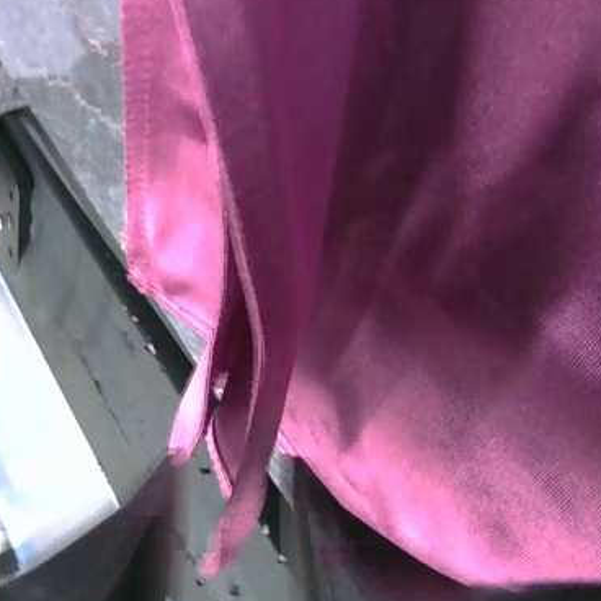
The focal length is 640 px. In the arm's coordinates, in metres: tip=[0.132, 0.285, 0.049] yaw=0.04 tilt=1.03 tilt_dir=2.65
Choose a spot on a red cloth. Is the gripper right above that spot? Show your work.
Red cloth: pixel (467, 216)
Spot straight below the gripper: (358, 425)
Error right in the image ≈ 0.026 m
Error up in the image ≈ 0.058 m
Image right, in the arm's axes = (cos(yaw), sin(yaw)) = (cos(0.04), sin(0.04)) = (0.999, 0.040)
Image up, in the arm's axes = (-sin(yaw), cos(yaw)) = (-0.040, 0.999)
Move = error right × image right + error up × image up = 0.026 × (0.999, 0.040) + 0.058 × (-0.040, 0.999) = (0.024, 0.059) m
New position = tip + move = (0.132, 0.285) + (0.024, 0.059) = (0.156, 0.344) m
Distance to move = √(0.024² + 0.059²) = 0.064 m
Lined up (within 0.02 m)? 0.064 ≥ 0.02, so no
